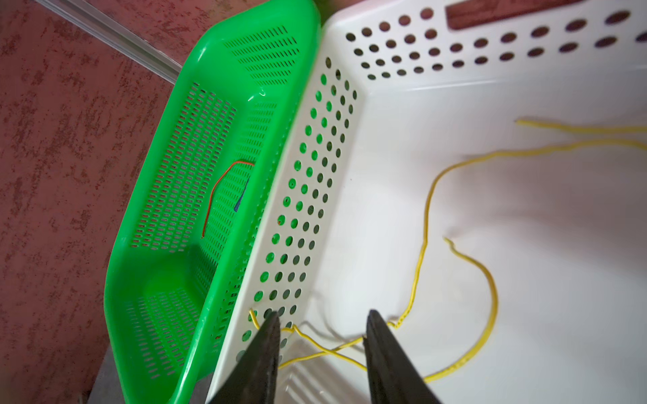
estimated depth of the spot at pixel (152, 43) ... 415 mm
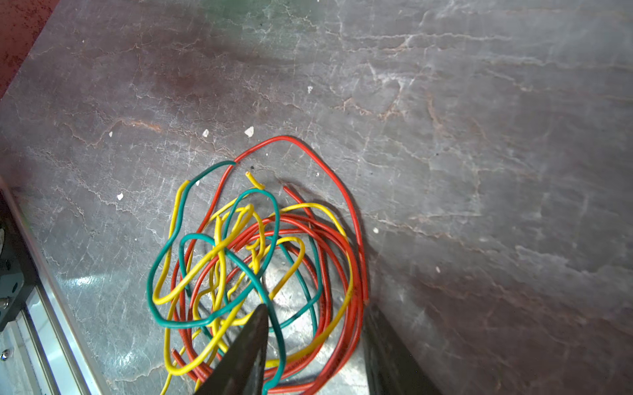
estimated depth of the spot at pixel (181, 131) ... 216 mm
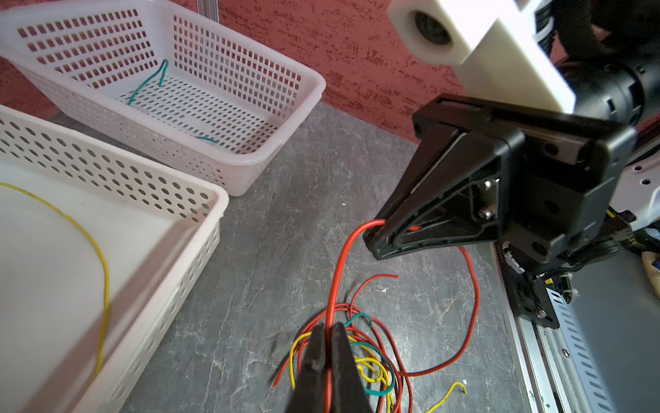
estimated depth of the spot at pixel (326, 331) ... 90 mm
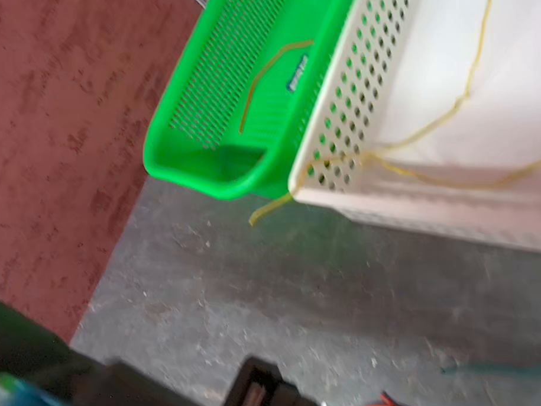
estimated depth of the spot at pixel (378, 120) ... 395 mm
